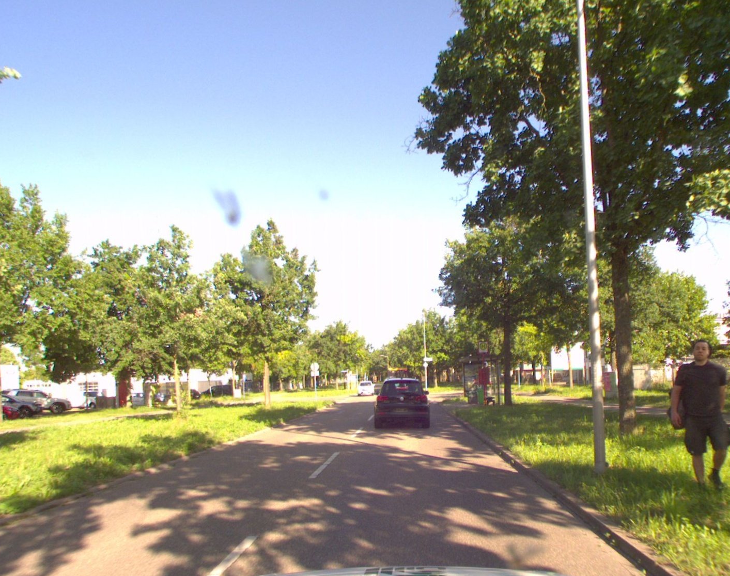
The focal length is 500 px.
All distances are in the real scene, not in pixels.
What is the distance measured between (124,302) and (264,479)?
2940 cm

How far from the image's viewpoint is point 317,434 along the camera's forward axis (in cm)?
1508

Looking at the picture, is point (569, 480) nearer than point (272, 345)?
Yes

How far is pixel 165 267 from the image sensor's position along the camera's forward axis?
17.9 metres

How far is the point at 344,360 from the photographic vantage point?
66.6m

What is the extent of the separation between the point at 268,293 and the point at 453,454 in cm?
2007

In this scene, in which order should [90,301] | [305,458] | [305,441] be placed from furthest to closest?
[90,301] → [305,441] → [305,458]

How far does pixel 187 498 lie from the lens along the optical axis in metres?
6.83

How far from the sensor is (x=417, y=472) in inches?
313

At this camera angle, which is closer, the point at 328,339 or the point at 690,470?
the point at 690,470

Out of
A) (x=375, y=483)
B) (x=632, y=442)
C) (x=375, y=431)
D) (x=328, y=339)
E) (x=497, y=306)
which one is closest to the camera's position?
(x=375, y=483)

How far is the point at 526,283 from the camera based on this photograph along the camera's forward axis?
2033cm

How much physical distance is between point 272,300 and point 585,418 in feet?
60.5

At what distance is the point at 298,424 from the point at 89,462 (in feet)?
34.1

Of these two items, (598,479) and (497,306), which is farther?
(497,306)

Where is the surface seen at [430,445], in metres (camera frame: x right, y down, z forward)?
(1.54, 3.66, 11.32)

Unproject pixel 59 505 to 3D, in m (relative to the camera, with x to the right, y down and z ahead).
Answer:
(-4.40, 3.10, 7.13)

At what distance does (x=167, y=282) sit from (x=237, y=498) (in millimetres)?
14130

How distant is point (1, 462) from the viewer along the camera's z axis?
10390mm

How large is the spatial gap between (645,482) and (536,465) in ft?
6.82

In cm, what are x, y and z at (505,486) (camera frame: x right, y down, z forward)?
(200, 277, 666)

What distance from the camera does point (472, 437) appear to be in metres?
12.8

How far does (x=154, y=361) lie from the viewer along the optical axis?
37.9 meters
